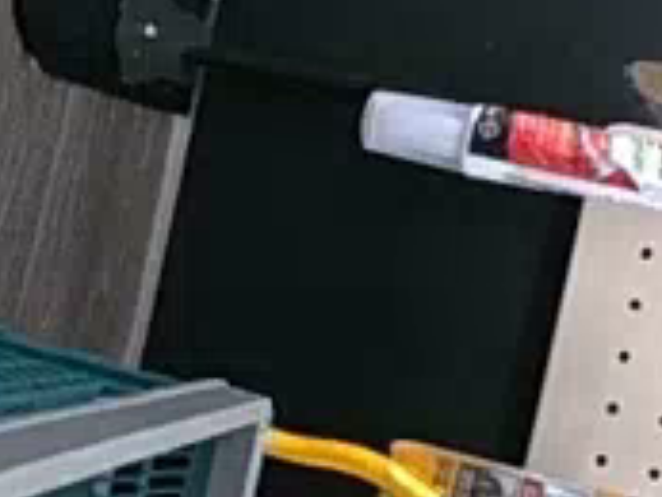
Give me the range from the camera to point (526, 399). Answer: 18.9 inches
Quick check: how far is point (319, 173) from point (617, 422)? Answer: 9.5 inches
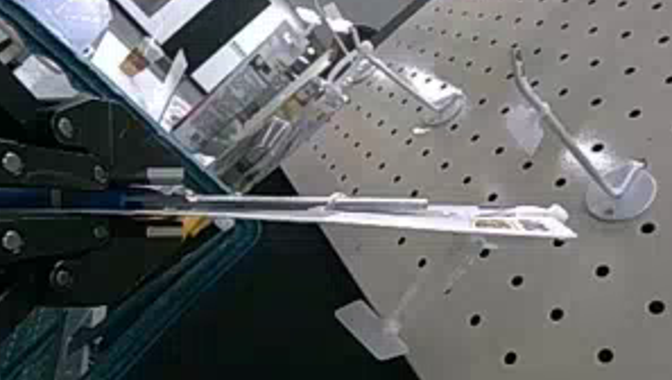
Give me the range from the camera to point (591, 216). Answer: 9.3 inches
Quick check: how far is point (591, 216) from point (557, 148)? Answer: 2.4 inches
